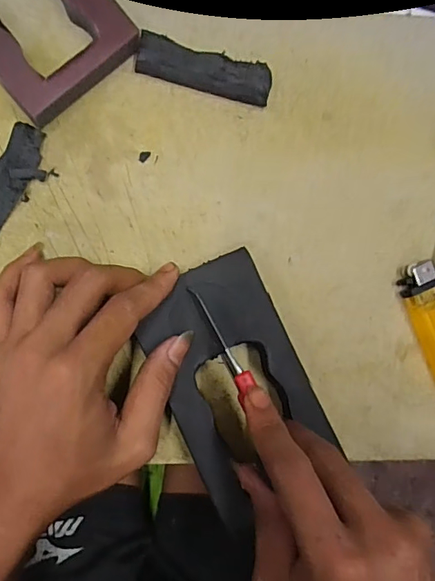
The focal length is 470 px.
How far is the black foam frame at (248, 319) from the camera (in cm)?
26.6
